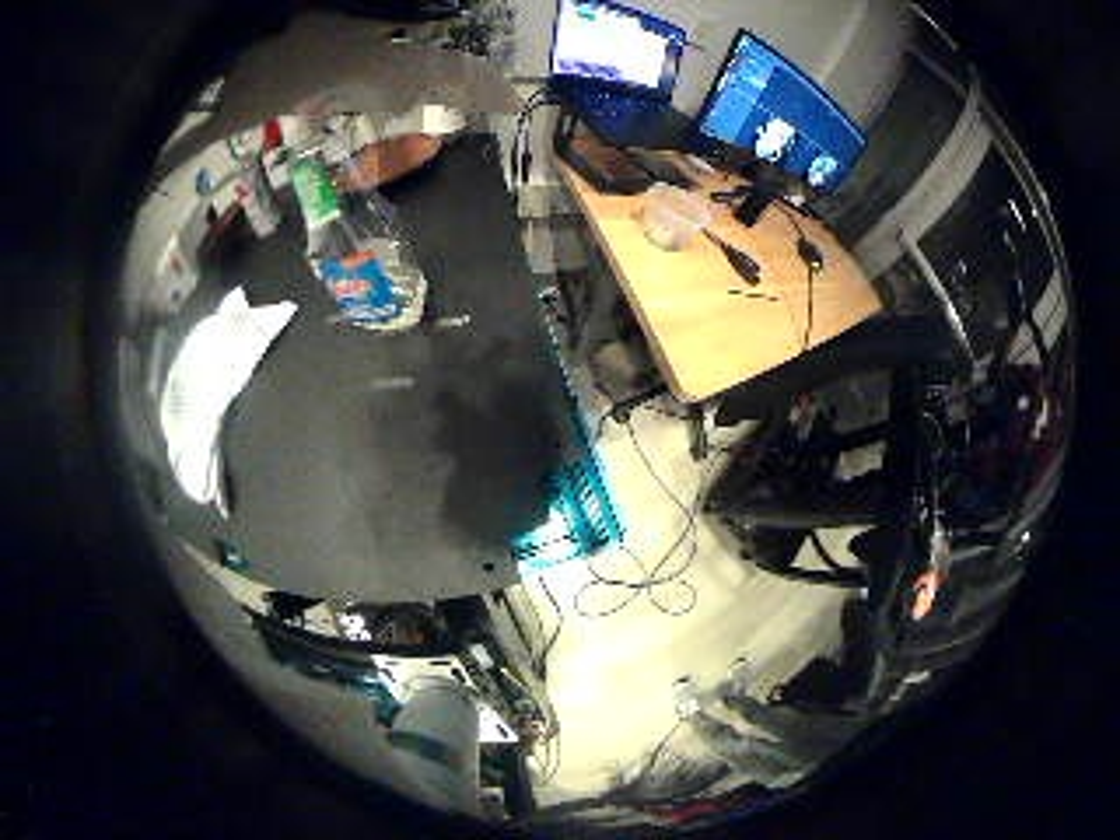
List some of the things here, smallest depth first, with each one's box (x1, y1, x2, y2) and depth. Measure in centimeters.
- teal plastic crate: [511, 455, 623, 574], 23.2 cm
- wooden desk: [556, 161, 882, 402], 37.4 cm

